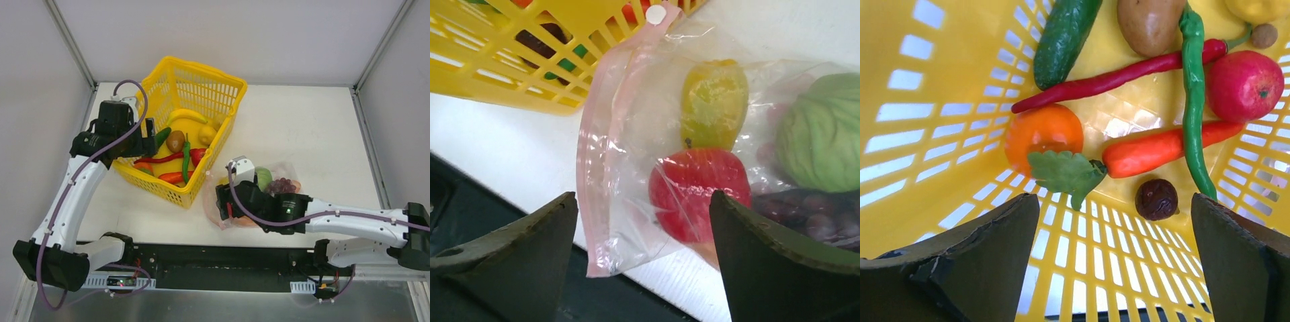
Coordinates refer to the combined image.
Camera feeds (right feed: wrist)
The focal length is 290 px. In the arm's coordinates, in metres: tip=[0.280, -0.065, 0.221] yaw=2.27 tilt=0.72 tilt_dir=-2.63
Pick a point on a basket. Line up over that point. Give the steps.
Basket: pixel (996, 27)
Spot straight below the gripper: (1089, 151)
Gap right in the image: about -0.068 m
Gap up in the image: about 0.102 m
Image right, in the arm's axes = (cos(yaw), sin(yaw)) = (cos(2.27), sin(2.27)) = (-0.644, 0.765)
Image up, in the arm's axes = (-sin(yaw), cos(yaw)) = (-0.765, -0.644)
Move = gap right * image right + gap up * image up = -0.068 * (-0.644, 0.765) + 0.102 * (-0.765, -0.644) = (-0.034, -0.118) m
Target = tip + move = (0.280, -0.065) + (-0.034, -0.118) = (0.246, -0.183) m
Distance to move = sqrt((-0.034)^2 + (-0.118)^2) = 0.123 m
Lined up before the move (within 0.02 m)? 0.123 >= 0.02, so no
